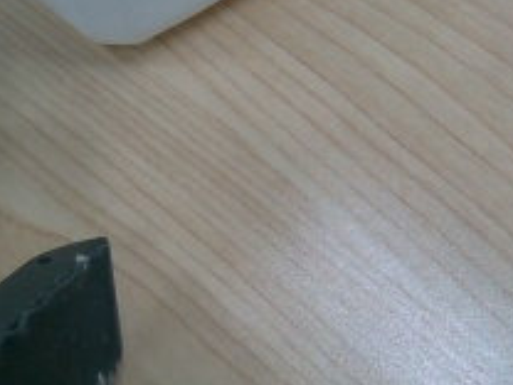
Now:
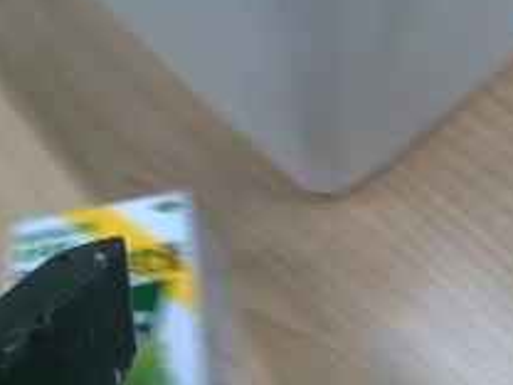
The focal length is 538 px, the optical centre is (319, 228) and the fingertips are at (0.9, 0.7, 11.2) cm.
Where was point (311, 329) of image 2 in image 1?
[76, 229]
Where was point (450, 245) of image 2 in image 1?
[292, 114]
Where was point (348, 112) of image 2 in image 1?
out of view
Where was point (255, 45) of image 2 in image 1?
out of view
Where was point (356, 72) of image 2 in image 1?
out of view
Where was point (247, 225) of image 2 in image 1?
[6, 93]
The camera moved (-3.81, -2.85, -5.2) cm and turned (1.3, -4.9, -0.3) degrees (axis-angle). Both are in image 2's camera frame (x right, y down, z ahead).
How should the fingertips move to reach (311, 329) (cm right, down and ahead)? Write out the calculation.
Same point in image 1: (76, 229)
Lens distortion: small
Corrected for the turn = (76, 229) rotated by (-1.3, 4.9, 0.3) degrees = (129, 240)
Parallax in x = 129 - 311 = -182 px
Pixels from centre = 129 - 319 = -190 px
Depth = (focal length × move right - pixels from centre × move ahead) / parallax = (538 × (-3.81) - (-190) × (-5.2)) / (-182) = (-2049.78 - 988) / (-182) = -3037.78 / (-182) = 16.7 cm
Right of the camera = (x - centre x) × depth / focal length = (311 - 319) × 16.7 / 538 = -0.2 cm
Down from the camera = (y - centre y) × depth / focal length = (329 - 228) × 16.7 / 538 = 3.1 cm
From the fingertips = (right, down, depth) - fingertips = (-0.2, 3.1, 16.7) - (0.9, 0.7, 11.2) = (-1.1, 2.4, 5.5) cm
Would closing now pinch that exact spot? no
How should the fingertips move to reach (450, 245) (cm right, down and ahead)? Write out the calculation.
Same point in image 1: (292, 114)
Lens distortion: small
Corrected for the turn = (292, 114) rotated by (-1.3, 4.9, 0.3) degrees = (339, 127)
Parallax in y = 127 - 245 = -118 px
Pixels from centre = 127 - 228 = -101 px
Depth = (focal length × move down - pixels from centre × move ahead) / parallax = (538 × (-2.85) - (-101) × (-5.2)) / (-118) = (-1533.3 - 525.2) / (-118) = -2058.5 / (-118) = 17.4 cm
Right of the camera = (x - centre x) × depth / focal length = (450 - 319) × 17.4 / 538 = 4.2 cm
Down from the camera = (y - centre y) × depth / focal length = (245 - 228) × 17.4 / 538 = 0.5 cm
From the fingertips = (right, down, depth) - fingertips = (4.2, 0.5, 17.4) - (0.9, 0.7, 11.2) = (3.3, -0.2, 6.2) cm
Would closing now pinch that exact spot? no
